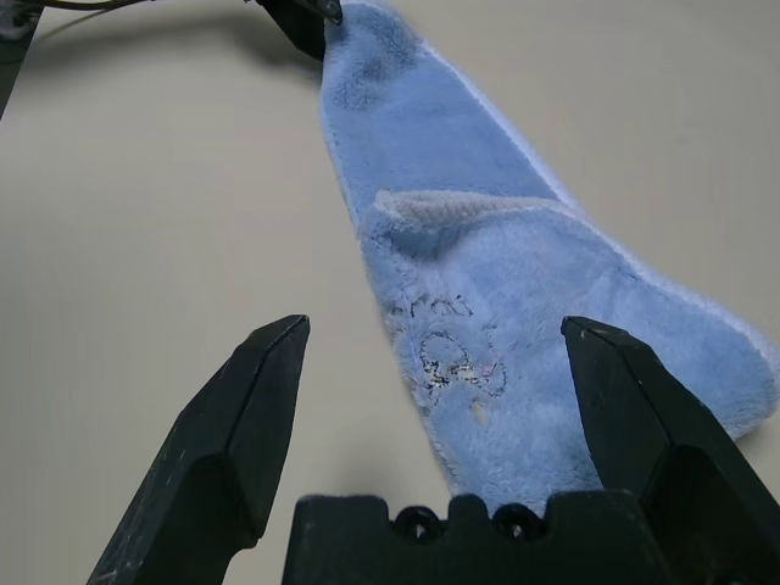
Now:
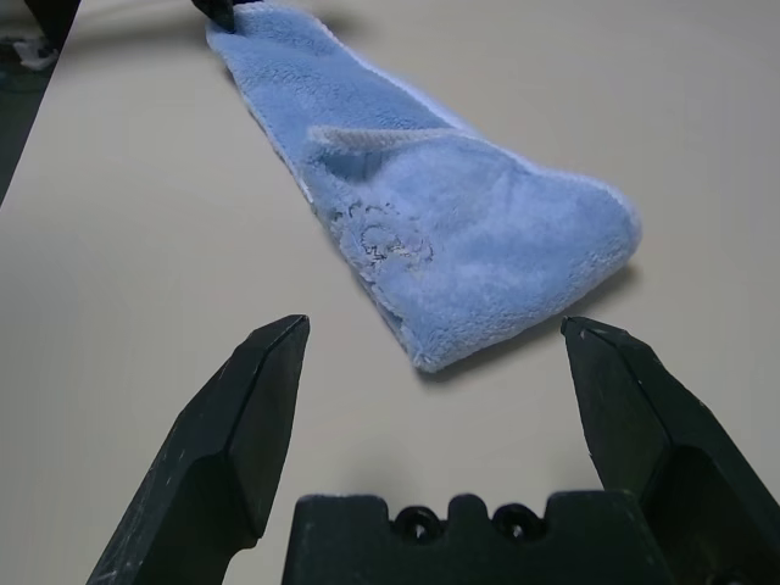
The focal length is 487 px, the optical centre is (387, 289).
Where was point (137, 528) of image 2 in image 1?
on the gripper
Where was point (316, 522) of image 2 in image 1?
on the gripper
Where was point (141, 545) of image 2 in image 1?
on the gripper
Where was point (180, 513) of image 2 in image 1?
on the gripper
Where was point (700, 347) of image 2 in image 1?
out of view
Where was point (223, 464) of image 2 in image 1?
on the gripper
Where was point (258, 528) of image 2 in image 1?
on the gripper
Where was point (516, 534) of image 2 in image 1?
on the gripper
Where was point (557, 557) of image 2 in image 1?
on the gripper
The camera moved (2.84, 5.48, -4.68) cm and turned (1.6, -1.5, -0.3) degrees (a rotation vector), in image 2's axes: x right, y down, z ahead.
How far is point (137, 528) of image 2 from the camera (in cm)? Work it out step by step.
Match in image 1: it moves with the camera, so can't triangulate
Depth ~ 6.5 cm
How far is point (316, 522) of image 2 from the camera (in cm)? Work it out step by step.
Match in image 1: it moves with the camera, so can't triangulate
Depth ~ 6.1 cm
